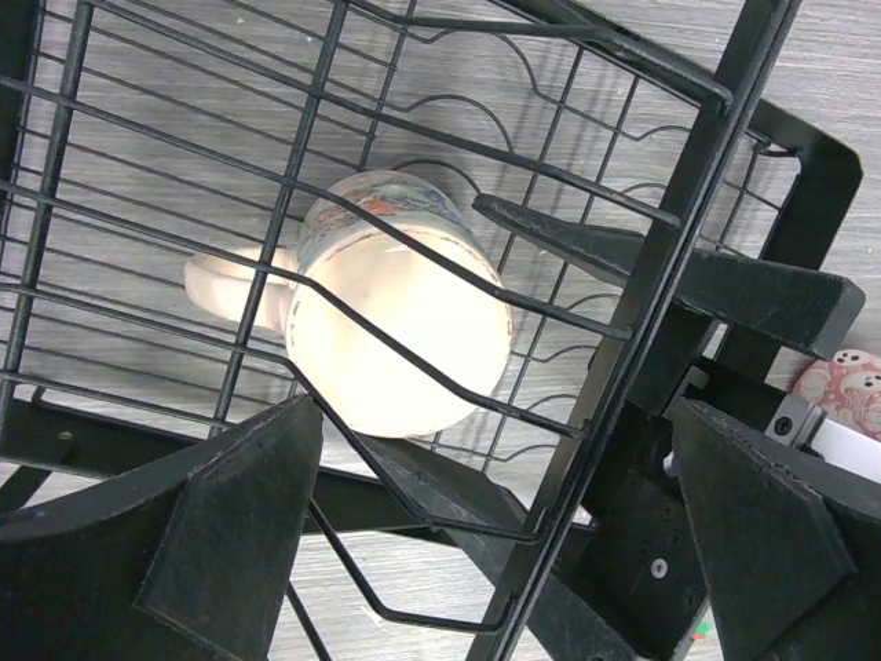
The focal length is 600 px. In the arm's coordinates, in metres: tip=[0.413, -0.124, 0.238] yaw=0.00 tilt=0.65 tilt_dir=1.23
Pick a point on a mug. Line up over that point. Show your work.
Mug: pixel (406, 295)
Where the gripper would land: (460, 348)
Gap right in the picture ≈ -0.017 m
Gap up in the picture ≈ 0.018 m
Picture right, in the arm's axes = (cos(yaw), sin(yaw)) = (cos(0.00), sin(0.00)) = (1.000, 0.000)
Picture up, in the arm's axes = (-sin(yaw), cos(yaw)) = (0.000, 1.000)
Move = gap right × picture right + gap up × picture up = -0.017 × (1.000, 0.000) + 0.018 × (0.000, 1.000) = (-0.017, 0.018) m
New position = tip + move = (0.413, -0.124) + (-0.017, 0.018) = (0.396, -0.106) m
Length of the move = √((-0.017)² + 0.018²) = 0.025 m
Lined up already (within 0.02 m)? 0.025 ≥ 0.02, so no
